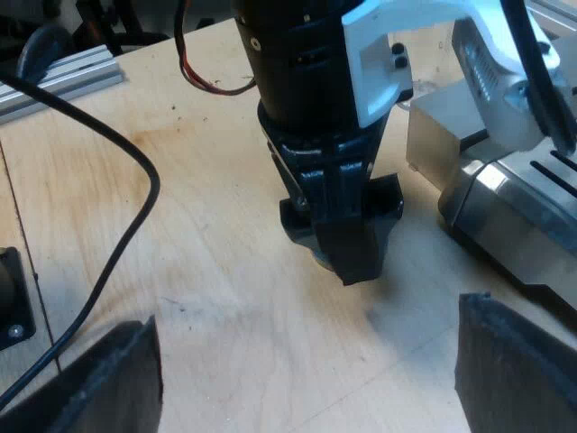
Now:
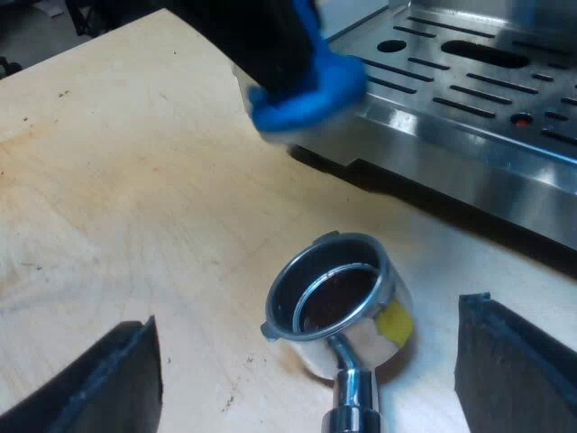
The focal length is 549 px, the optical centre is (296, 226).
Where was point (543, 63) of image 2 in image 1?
out of view
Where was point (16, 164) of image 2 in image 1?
[163, 166]
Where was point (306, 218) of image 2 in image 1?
hidden
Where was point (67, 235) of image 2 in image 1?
[211, 275]
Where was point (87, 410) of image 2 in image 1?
on the gripper
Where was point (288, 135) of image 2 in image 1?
hidden
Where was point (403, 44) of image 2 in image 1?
out of view
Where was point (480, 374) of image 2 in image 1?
on the gripper
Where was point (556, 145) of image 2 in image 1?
out of view
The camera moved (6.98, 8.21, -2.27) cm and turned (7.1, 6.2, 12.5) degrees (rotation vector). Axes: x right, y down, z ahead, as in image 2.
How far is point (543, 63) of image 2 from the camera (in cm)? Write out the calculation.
Same point in image 1: out of view, so can't triangulate
Depth ≈ 31.4 cm
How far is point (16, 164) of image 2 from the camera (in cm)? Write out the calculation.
Same point in image 1: (163, 166)
Lens distortion: small
Corrected for the turn = (163, 166) rotated by (-7.1, -6.2, -12.5) degrees = (96, 271)
Disparity in y = 271 − 164 = 107 px
Pixels from centre = 271 − 226 = 45 px
Depth = (focal length × move down − pixels from centre × move ahead) / disparity = (549 × 8.21 − 45 × (-2.27)) / 107 = (4507.29 − (-102.15)) / 107 = 4609.44 / 107 = 43.1 cm
